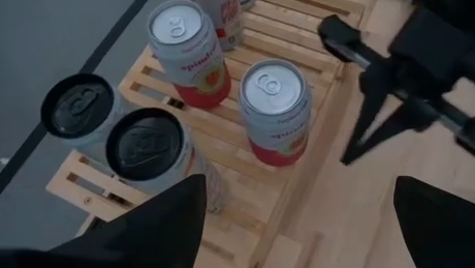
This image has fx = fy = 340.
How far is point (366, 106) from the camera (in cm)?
28.5
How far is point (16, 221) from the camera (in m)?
1.416
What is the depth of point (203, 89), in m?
0.366
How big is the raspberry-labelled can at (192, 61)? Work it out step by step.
Actual size ≈ 12.1 cm
Endpoints: (167, 3), (211, 106)
Apparent size = √((211 - 167)² + (106 - 3)²) = 112 px
